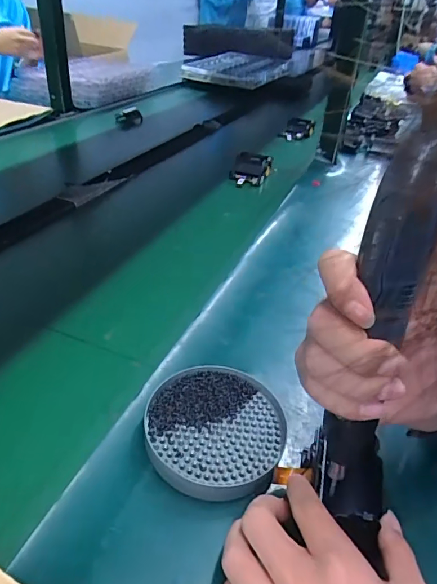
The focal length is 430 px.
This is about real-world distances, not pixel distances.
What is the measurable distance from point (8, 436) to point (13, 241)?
33.1 centimetres

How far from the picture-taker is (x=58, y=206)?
68.9cm

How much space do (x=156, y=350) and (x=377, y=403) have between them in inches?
10.34

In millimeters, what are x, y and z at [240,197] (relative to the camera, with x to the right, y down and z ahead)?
(41, -174, 792)

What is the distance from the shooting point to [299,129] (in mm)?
1100

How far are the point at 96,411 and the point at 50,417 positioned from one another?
0.039 m

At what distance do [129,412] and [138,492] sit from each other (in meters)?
0.067

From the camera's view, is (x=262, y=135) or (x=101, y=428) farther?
(x=262, y=135)

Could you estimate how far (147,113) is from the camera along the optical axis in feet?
3.947

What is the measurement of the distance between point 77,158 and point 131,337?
29.95 inches

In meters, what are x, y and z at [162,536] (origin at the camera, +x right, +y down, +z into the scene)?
(-0.038, 0.166, 0.295)

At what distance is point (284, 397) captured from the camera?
15.99 inches

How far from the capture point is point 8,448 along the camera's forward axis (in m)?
0.346

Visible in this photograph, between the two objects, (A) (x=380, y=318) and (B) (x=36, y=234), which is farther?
(B) (x=36, y=234)

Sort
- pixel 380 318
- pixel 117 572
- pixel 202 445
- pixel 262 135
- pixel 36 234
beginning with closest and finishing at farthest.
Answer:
1. pixel 380 318
2. pixel 117 572
3. pixel 202 445
4. pixel 36 234
5. pixel 262 135

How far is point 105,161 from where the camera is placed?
1.145m

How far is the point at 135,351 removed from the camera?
1.472ft

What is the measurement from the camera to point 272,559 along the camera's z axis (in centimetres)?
24.8

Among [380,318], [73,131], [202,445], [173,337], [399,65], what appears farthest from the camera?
[399,65]

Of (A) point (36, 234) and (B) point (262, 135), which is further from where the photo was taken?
(B) point (262, 135)

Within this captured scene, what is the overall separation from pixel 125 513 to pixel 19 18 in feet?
5.806

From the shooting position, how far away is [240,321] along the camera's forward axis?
0.474m

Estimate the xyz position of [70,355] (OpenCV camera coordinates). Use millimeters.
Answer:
(-149, 64, 436)
